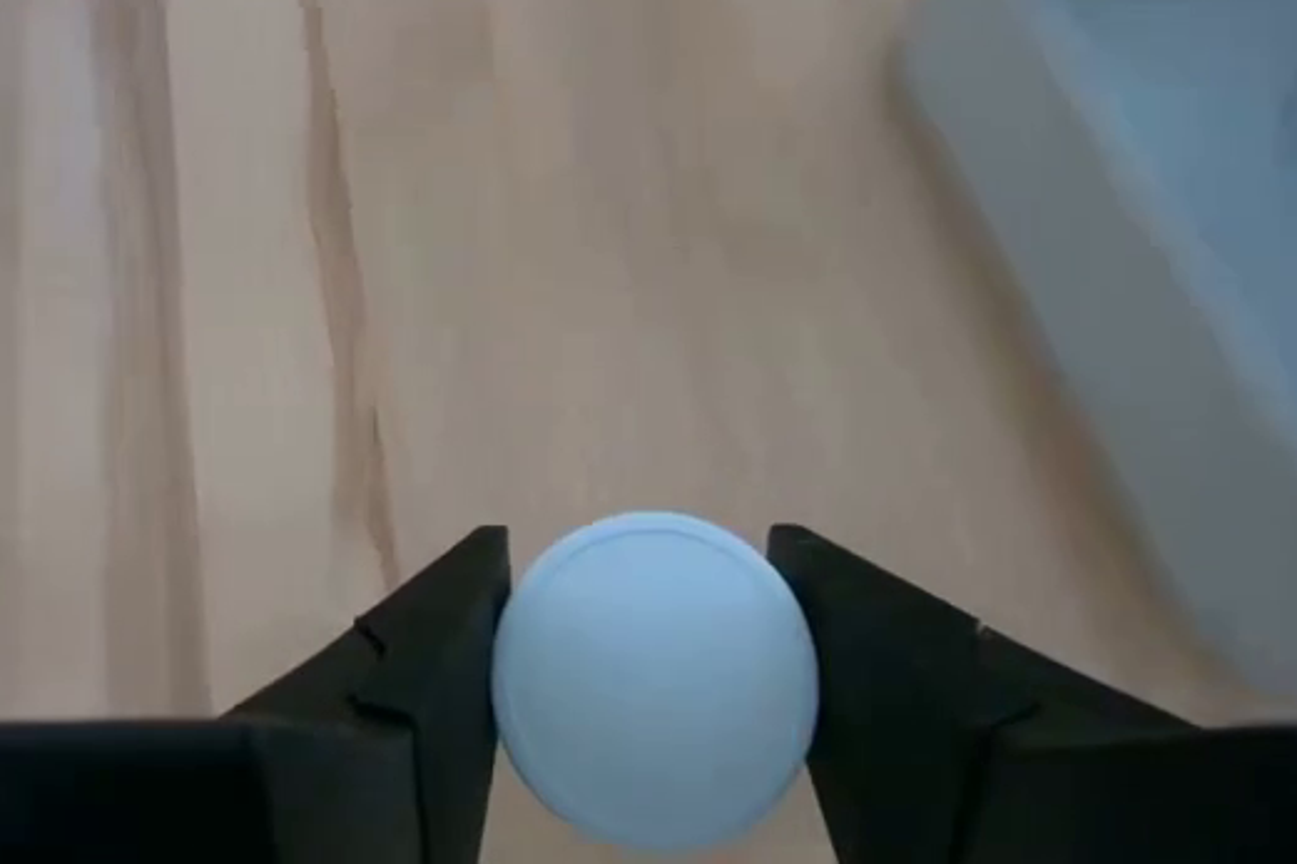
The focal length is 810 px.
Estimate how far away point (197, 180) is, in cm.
21.7
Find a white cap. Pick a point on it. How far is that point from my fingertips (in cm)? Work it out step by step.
Where the fingertips would meet: at (634, 557), depth ≈ 10.9 cm
White cap: at (655, 663), depth ≈ 8.3 cm
Ahead = object depth − fingertip depth = 8.3 − 10.9 = -2.6 cm
Right of the fingertips ≈ 0.0 cm
Down from the fingertips ≈ 0.7 cm
Straight-line distance = √(ahead² + right² + down²) = √((-2.6)² + 0.0² + 0.7²) = 2.7 cm
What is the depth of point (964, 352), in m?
0.18
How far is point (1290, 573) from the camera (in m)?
0.13
